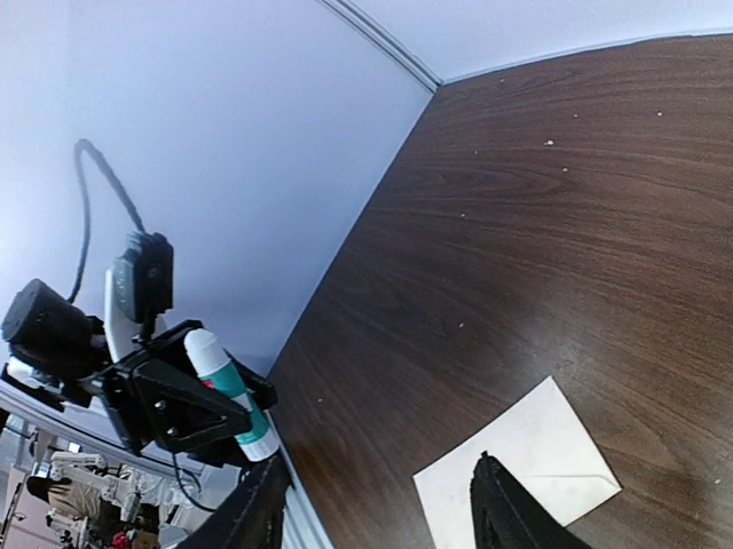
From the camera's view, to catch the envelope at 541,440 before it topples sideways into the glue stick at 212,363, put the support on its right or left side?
Left
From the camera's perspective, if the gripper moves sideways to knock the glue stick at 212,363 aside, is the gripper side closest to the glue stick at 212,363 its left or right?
Left
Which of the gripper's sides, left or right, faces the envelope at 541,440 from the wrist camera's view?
Right
